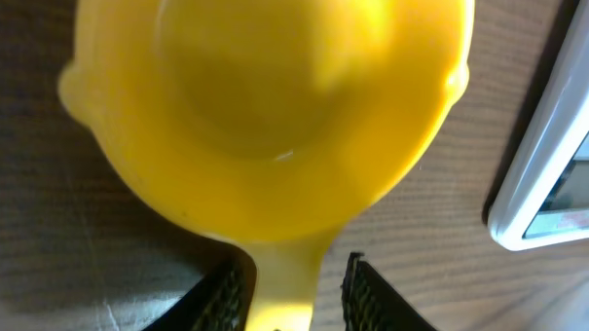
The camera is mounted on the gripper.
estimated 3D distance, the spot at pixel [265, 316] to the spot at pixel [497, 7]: 12 cm
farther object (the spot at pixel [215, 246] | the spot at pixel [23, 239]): The spot at pixel [215, 246]
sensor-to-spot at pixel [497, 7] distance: 10 cm
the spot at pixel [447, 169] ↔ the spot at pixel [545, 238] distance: 7 cm
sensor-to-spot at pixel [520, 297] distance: 19 cm
